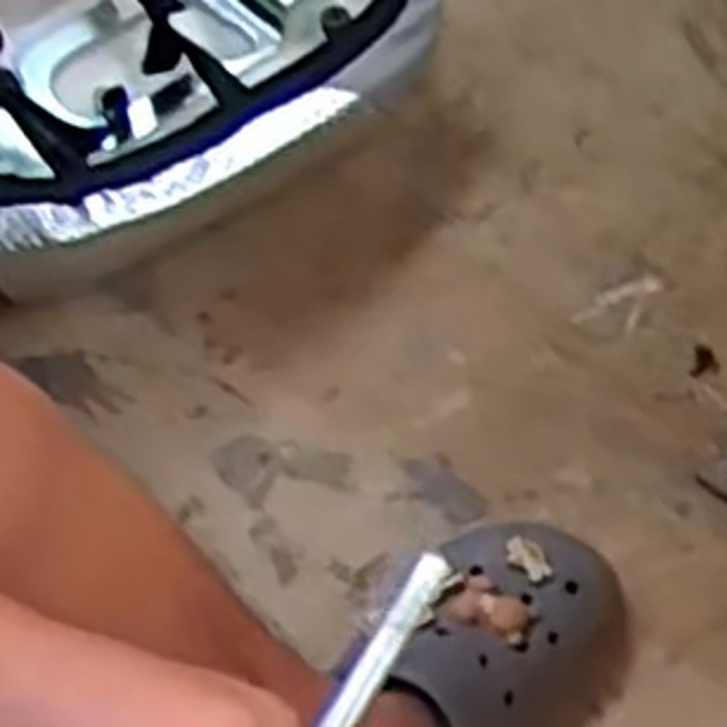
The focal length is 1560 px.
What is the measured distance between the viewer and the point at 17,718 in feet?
1.14

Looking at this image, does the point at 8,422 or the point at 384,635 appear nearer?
the point at 384,635

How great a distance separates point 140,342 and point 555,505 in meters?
0.25

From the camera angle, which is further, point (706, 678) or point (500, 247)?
point (500, 247)

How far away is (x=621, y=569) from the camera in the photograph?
845 mm

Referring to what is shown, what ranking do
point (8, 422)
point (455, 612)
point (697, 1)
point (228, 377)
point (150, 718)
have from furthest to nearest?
1. point (697, 1)
2. point (228, 377)
3. point (455, 612)
4. point (8, 422)
5. point (150, 718)

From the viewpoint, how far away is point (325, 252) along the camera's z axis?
36.51 inches

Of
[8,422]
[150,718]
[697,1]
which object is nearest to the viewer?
[150,718]

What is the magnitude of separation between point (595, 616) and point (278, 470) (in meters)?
0.20

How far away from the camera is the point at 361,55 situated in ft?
2.78

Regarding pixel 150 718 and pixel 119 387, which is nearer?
pixel 150 718

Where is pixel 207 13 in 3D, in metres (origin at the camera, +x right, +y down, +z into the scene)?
(-0.086, -0.195, 0.894)

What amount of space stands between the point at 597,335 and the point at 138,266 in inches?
10.47

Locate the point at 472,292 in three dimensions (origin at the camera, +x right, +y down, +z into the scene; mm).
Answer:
(64, -42, 922)

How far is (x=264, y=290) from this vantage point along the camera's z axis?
90.6cm

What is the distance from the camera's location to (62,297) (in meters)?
0.89

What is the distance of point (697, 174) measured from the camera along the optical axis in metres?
0.94

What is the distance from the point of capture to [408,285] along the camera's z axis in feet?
3.00

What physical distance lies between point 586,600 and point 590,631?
0.02 metres

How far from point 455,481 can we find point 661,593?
129mm

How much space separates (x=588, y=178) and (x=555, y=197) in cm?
2.5

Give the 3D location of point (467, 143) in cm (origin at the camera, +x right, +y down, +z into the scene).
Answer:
(6.3, -13.3, 95.2)

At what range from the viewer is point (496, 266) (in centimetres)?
93.2
